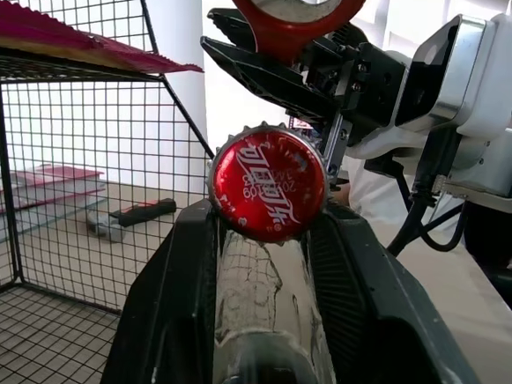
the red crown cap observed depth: 7.5 cm.
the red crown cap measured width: 2.6 cm.
